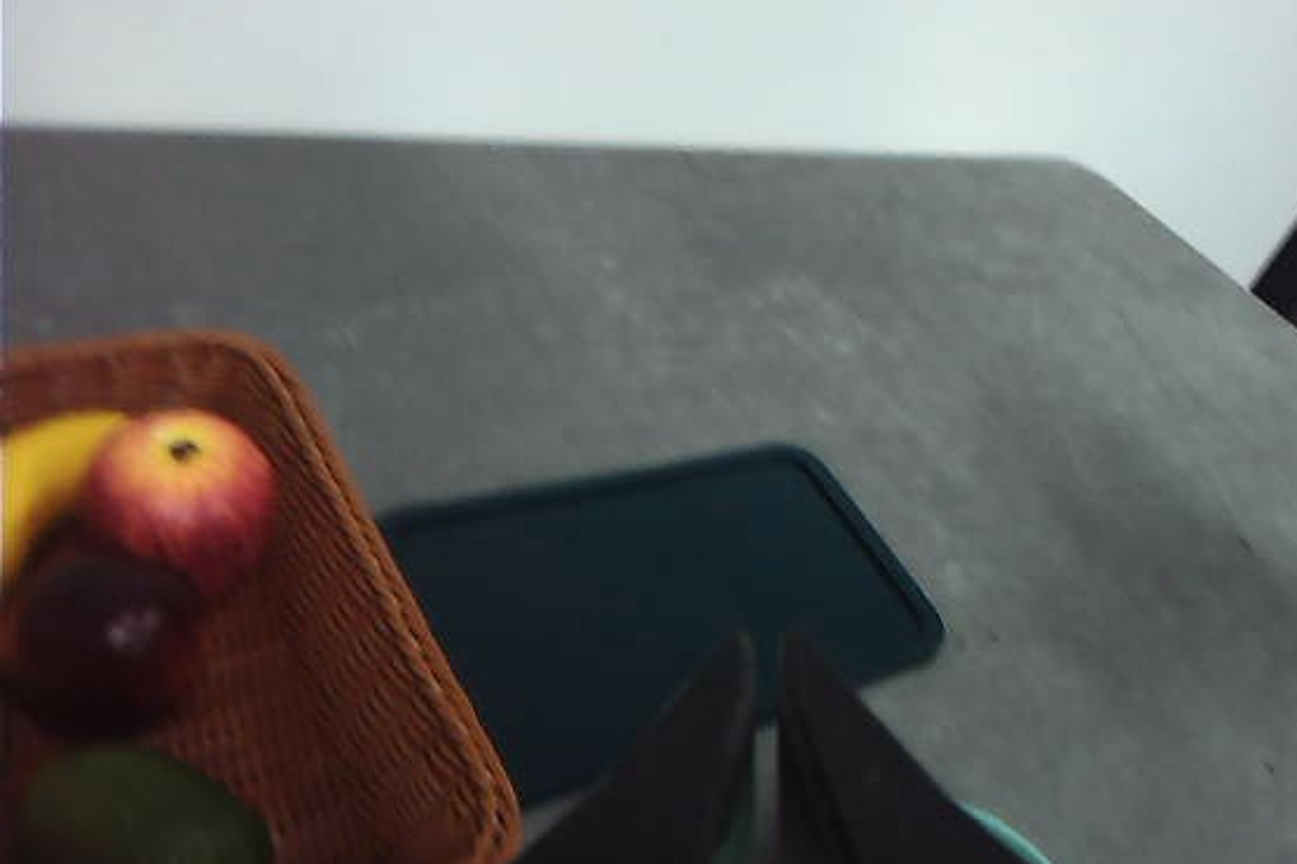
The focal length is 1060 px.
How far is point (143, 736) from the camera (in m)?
0.386
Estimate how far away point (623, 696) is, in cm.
47.7
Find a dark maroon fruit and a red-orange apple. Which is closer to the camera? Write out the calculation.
Dark maroon fruit: at (101, 640), depth ≈ 35.6 cm
Red-orange apple: at (179, 499), depth ≈ 39.5 cm
Compare the depths: 35.6 < 39.5
Answer: dark maroon fruit
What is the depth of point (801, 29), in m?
0.901
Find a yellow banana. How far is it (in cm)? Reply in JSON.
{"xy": [47, 474], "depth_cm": 41.3}
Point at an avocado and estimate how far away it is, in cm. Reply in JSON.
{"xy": [148, 851], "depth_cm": 32.4}
